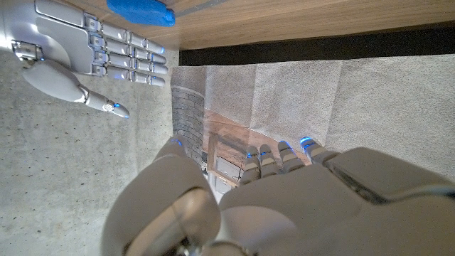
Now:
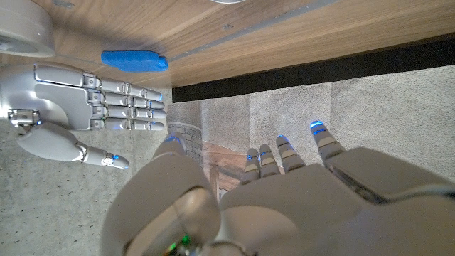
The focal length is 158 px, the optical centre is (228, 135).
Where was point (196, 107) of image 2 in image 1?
[201, 73]
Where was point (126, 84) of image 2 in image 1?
[127, 32]
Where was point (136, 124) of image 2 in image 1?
[137, 75]
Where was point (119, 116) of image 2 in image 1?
[121, 66]
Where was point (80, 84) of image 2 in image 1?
[81, 24]
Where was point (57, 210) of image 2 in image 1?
[65, 154]
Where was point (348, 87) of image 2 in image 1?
[359, 67]
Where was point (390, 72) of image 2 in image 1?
[407, 54]
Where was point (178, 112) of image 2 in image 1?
[183, 76]
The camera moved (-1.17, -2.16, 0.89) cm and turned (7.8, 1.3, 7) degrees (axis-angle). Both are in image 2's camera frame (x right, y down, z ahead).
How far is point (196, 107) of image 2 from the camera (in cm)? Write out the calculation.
Same point in image 1: (201, 73)
Lens distortion: small, but non-square pixels can throw off triangulation
Depth ≈ 67.1 cm
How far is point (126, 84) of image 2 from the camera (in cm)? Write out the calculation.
Same point in image 1: (127, 32)
Lens distortion: small, but non-square pixels can throw off triangulation
Depth ≈ 27.0 cm
